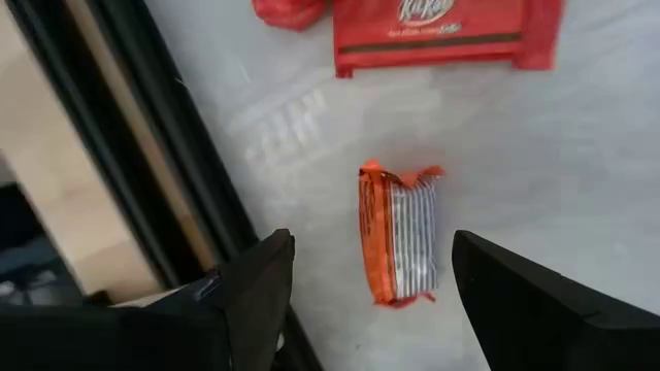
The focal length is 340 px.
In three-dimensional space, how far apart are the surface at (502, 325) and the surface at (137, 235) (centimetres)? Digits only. 20.0
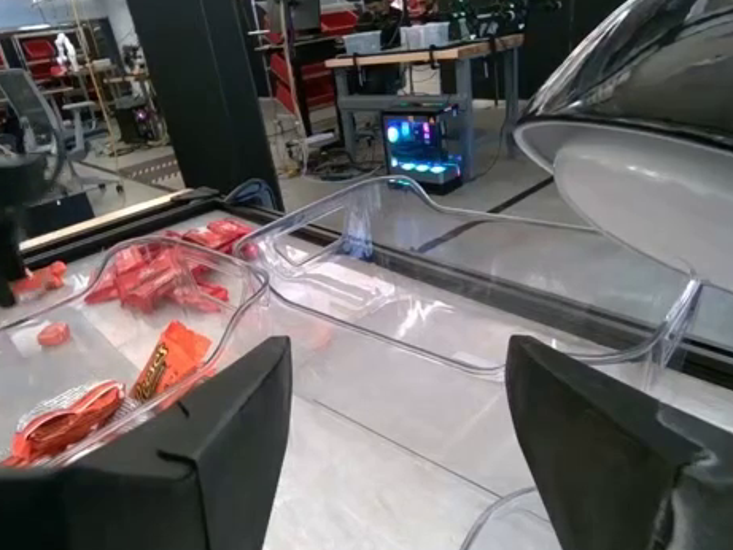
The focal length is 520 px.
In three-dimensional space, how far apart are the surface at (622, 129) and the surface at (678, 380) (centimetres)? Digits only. 26.3
